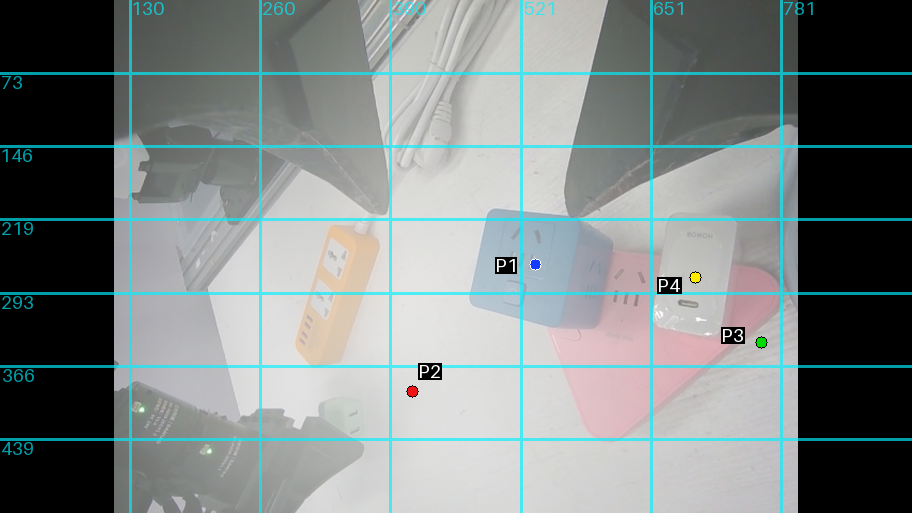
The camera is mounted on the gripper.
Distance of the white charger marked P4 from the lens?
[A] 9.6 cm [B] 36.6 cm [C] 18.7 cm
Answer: [C]
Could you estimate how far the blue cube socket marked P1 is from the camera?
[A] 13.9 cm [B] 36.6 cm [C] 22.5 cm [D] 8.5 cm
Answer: [C]
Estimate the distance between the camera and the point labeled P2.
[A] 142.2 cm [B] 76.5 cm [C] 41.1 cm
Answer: [C]
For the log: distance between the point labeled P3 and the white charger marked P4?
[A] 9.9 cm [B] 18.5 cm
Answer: [A]
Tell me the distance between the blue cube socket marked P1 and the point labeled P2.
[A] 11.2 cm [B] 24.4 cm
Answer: [B]
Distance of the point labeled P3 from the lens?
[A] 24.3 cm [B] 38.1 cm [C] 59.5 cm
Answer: [A]
